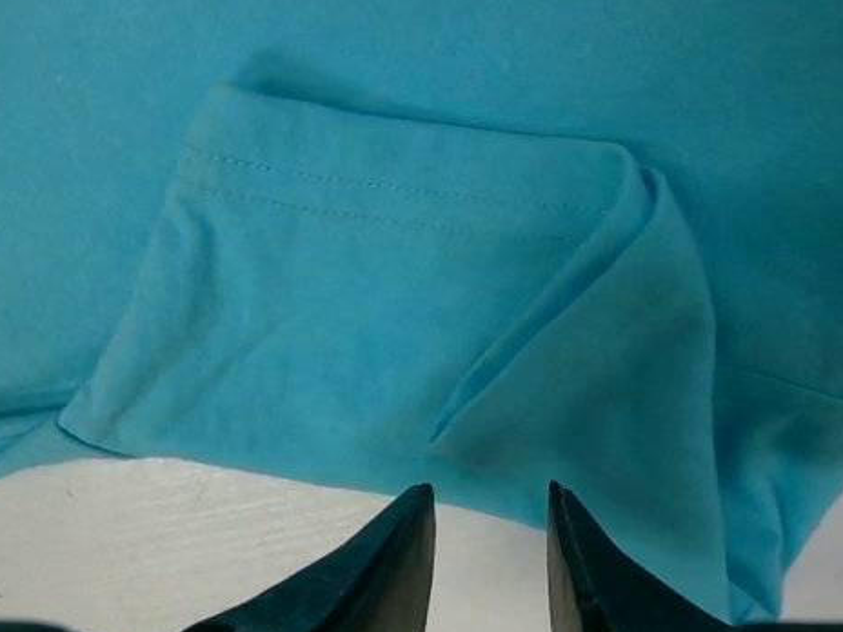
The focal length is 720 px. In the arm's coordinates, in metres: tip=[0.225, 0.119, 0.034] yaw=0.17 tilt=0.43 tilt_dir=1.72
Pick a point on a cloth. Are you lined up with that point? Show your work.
Cloth: at (614, 240)
Spot straight below the gripper: (491, 466)
Gap right in the picture ≈ 0.026 m
Gap up in the picture ≈ 0.051 m
Picture right, in the arm's axes = (cos(yaw), sin(yaw)) = (cos(0.17), sin(0.17)) = (0.986, 0.169)
Picture up, in the arm's axes = (-sin(yaw), cos(yaw)) = (-0.169, 0.986)
Move = gap right × picture right + gap up × picture up = 0.026 × (0.986, 0.169) + 0.051 × (-0.169, 0.986) = (0.017, 0.055) m
New position = tip + move = (0.225, 0.119) + (0.017, 0.055) = (0.242, 0.174) m
Distance to move = √(0.017² + 0.055²) = 0.058 m
Lined up (within 0.02 m)? 0.058 ≥ 0.02, so no
